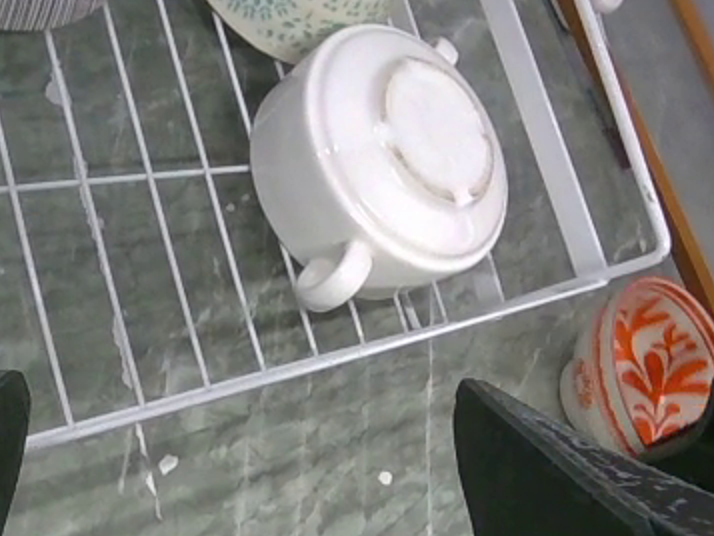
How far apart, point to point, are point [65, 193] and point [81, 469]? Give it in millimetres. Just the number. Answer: 112
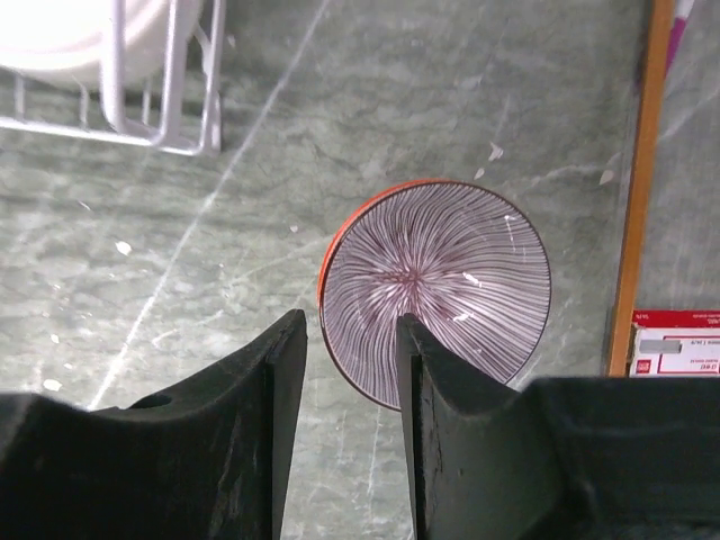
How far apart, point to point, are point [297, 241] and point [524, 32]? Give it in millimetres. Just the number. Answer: 184
